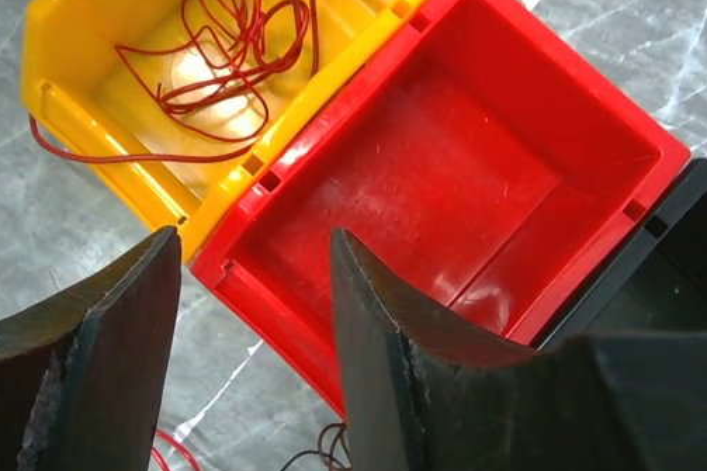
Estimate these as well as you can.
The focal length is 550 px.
From the camera's view, to reach the red box at pixel <446, 176>, which way must the yellow box at pixel <94, 7> travel horizontally? Right
To reach the yellow box at pixel <94, 7>, which vertical direction in the picture must the red box at pixel <446, 176> travel? Up
If the gripper were moved 7 cm forward, would its fingertips stop short of the red box at pixel <446, 176>? Yes
In the direction the gripper is pointing, would moving 30 cm take the fingertips beyond the yellow box at pixel <94, 7>? Yes
